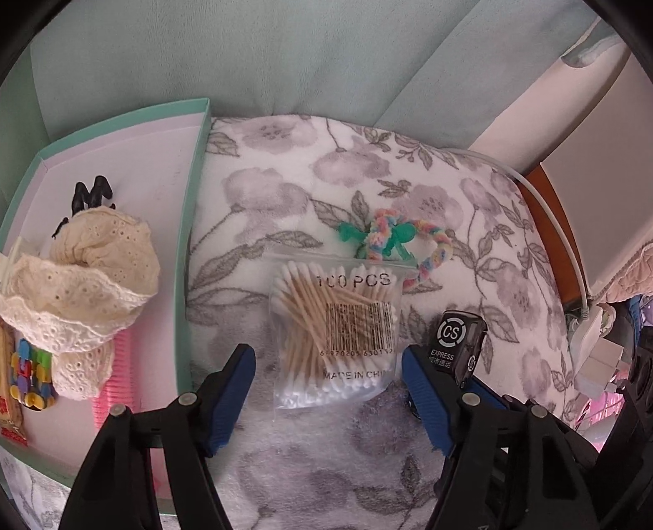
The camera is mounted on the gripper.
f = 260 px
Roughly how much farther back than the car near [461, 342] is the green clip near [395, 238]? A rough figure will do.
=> The offset in depth of the green clip near [395, 238] relative to the car near [461, 342] is 4 centimeters.
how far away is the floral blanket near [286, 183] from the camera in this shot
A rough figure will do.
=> The floral blanket near [286, 183] lies at roughly 19 centimeters from the camera.
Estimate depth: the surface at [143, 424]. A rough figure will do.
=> Seen from the camera, the surface at [143, 424] lies at a depth of 6 centimeters.
